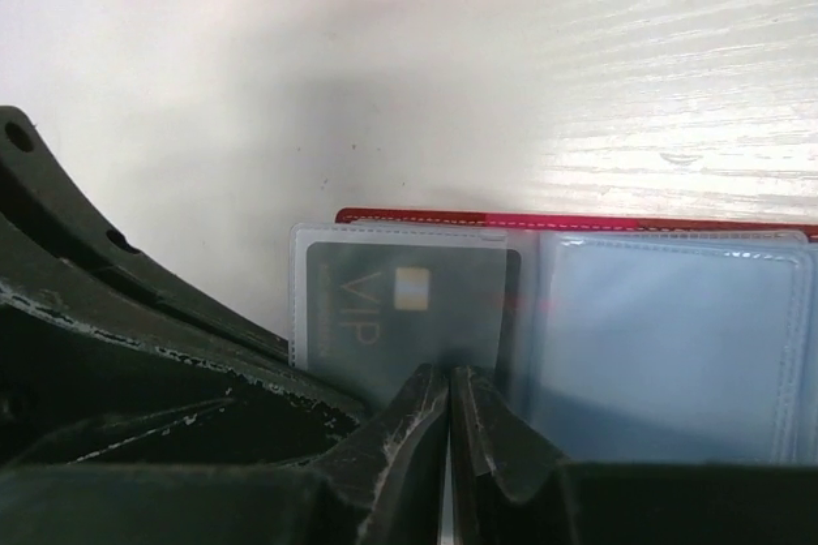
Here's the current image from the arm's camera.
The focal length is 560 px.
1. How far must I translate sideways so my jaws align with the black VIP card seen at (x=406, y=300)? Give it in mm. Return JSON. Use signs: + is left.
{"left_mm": 11}
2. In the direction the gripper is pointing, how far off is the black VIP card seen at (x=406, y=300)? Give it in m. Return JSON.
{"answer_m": 0.016}
